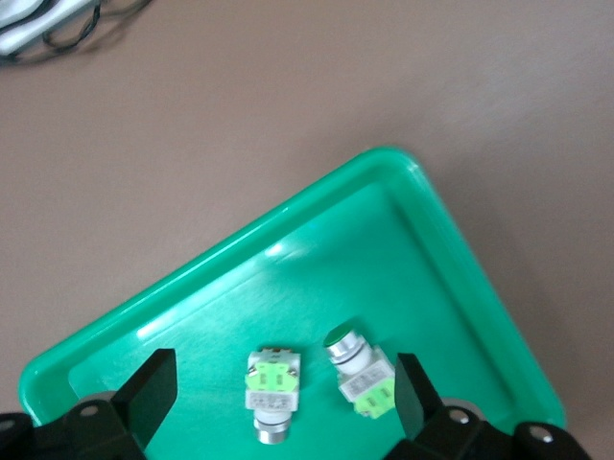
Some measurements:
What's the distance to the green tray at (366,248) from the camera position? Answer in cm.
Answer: In camera coordinates, the green tray at (366,248) has a depth of 28.2 cm.
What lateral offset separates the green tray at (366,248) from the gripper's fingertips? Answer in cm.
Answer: Measured left/right from the fingertips, the green tray at (366,248) sits 5.2 cm right.
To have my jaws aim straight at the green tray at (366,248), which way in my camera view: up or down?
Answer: To be aimed dead at the green tray at (366,248), I should move in my camera view up.
